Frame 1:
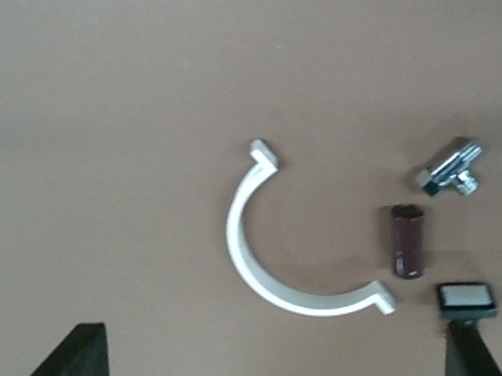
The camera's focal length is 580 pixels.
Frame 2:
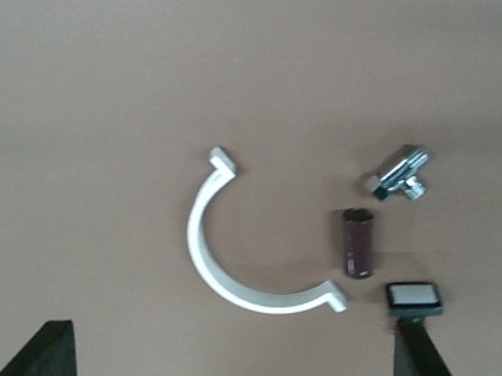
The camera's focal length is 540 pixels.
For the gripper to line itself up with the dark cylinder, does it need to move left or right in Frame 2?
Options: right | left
right
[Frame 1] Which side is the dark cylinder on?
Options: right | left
right
